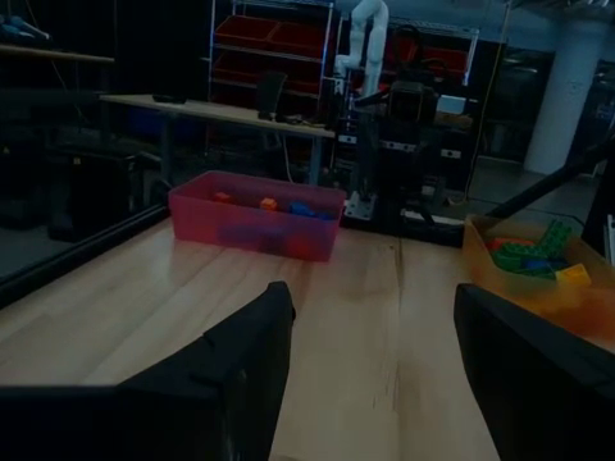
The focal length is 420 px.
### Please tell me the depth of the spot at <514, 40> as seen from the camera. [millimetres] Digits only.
3901

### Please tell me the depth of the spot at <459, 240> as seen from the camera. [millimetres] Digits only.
731

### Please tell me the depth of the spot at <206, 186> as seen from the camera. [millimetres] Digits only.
758

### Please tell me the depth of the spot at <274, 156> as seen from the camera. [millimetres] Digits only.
3884

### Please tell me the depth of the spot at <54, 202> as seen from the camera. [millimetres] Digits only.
2495

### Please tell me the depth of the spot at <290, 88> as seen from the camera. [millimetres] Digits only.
3678

